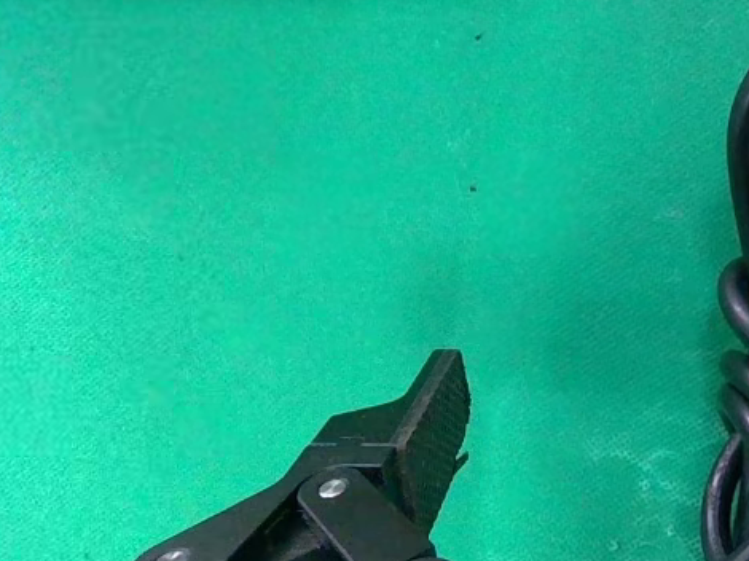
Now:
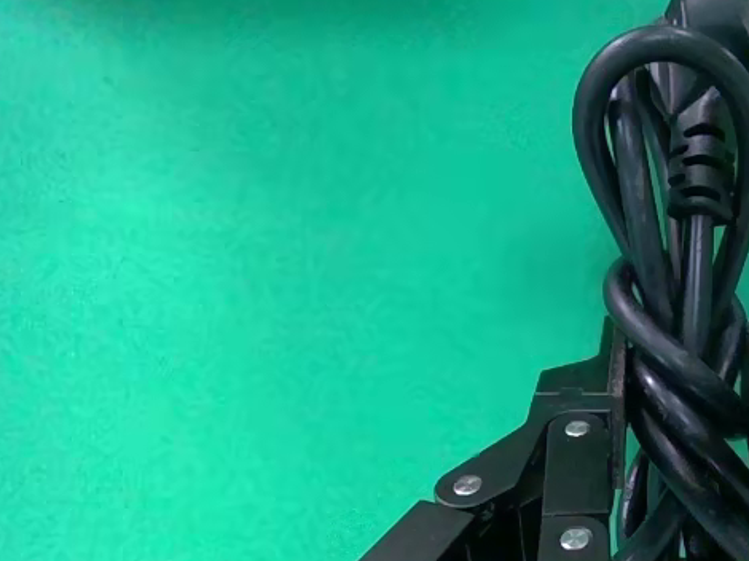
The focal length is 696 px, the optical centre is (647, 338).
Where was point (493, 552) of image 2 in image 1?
on the gripper
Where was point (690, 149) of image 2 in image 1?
moved
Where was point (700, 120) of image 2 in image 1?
moved
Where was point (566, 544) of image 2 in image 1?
on the gripper
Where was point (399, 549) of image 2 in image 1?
on the gripper
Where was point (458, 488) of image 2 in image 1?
on the gripper
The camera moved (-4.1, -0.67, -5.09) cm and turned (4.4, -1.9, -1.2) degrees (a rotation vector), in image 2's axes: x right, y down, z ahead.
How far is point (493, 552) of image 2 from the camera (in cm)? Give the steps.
In image 1: it moves with the camera, so can't triangulate
Depth ≈ 10.4 cm
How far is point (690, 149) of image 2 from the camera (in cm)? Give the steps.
In image 1: it moved, so can't triangulate
Depth ≈ 14.0 cm
